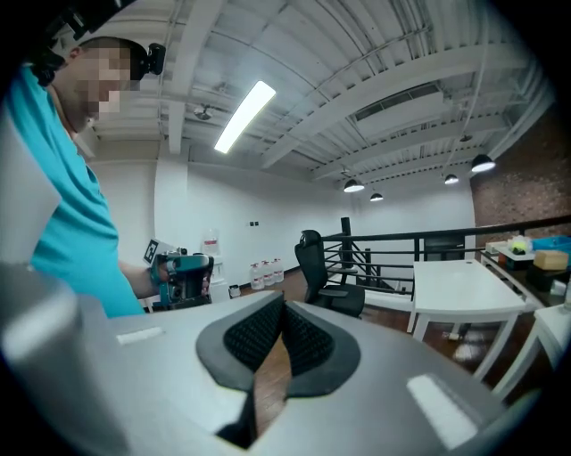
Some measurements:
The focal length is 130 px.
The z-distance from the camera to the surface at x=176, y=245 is 82.2 inches.
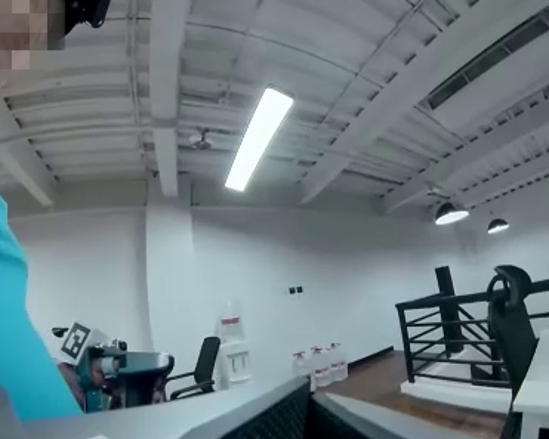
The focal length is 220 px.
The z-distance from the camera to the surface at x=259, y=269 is 129.4 inches.
